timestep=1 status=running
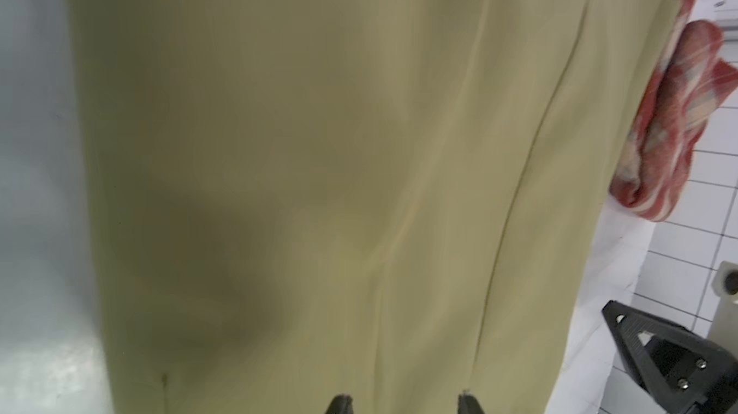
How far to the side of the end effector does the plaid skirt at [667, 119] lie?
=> That's 28.8 centimetres right.
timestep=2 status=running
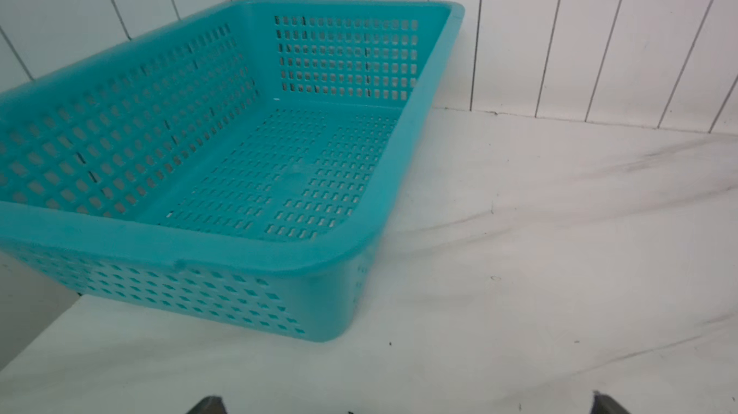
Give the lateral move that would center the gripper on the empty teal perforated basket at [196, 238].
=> Best guess: 6.7 centimetres left.
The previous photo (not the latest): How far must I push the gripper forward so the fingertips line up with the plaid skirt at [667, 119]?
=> 32.1 centimetres forward.
